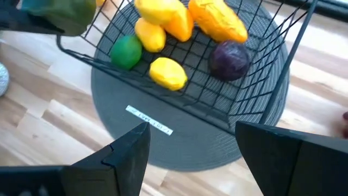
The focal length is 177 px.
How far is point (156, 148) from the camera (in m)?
0.31
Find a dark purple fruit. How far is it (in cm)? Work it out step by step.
Position in the image: (228, 58)
Edges: (208, 68), (248, 55)
Size in the image = √((248 - 208)² + (68 - 55)²) = 42 px
Real size ≈ 6.4 cm
Depth = focal length · real size / size in the image = 177 · 6.4 / 42 = 27.0 cm
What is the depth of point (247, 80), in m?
0.31
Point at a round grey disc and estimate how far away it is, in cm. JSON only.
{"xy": [179, 136], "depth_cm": 31.2}
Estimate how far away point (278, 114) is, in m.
0.30
